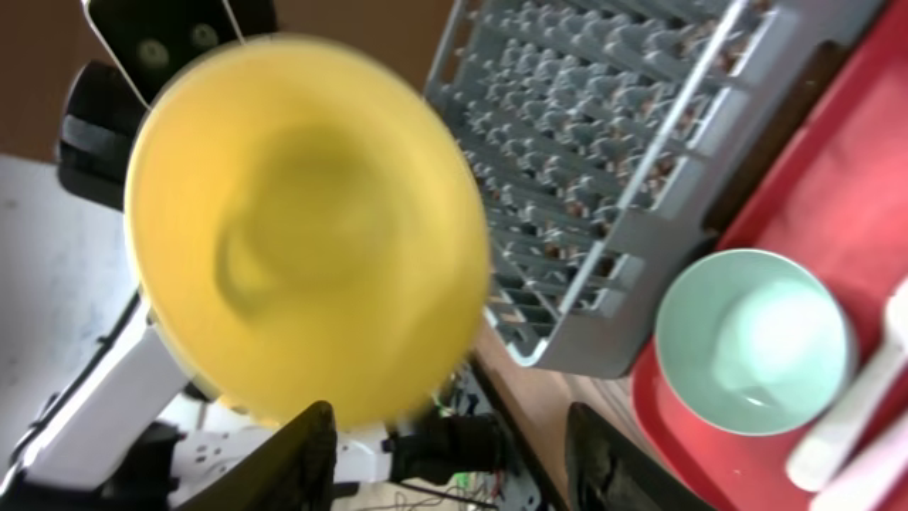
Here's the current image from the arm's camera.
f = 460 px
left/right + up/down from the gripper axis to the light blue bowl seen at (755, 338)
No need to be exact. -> 0.22 m to the right; 0.12 m down.
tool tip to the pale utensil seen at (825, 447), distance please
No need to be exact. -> 0.31 m.
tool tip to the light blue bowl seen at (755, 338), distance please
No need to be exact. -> 0.32 m.
